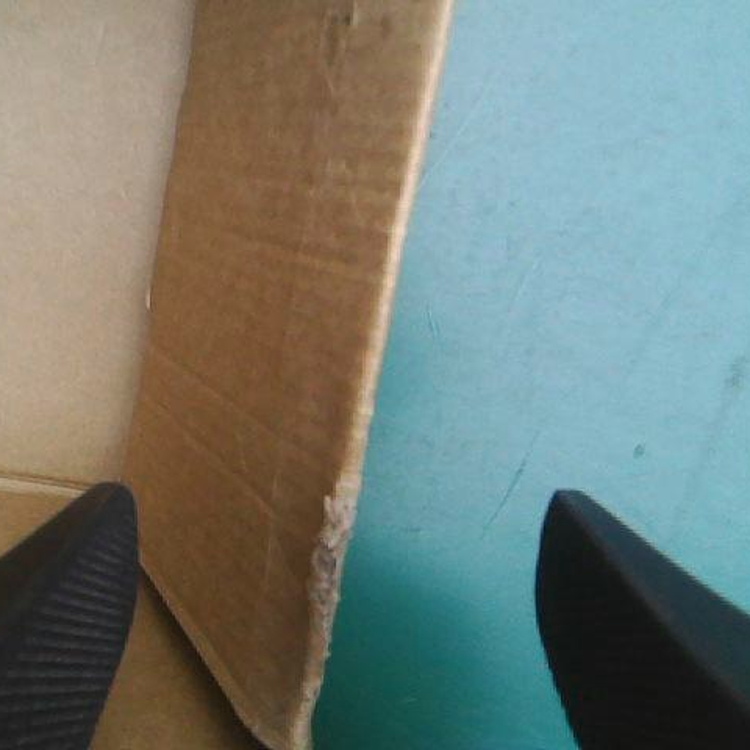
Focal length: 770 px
Prompt: Say whether the arm needs to shift left or right to align with the box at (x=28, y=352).
Response: left

Prompt: In gripper-forward terms, how far away is the box from the tips? Report lengths in centimeters. Digits only.
Response: 9.9

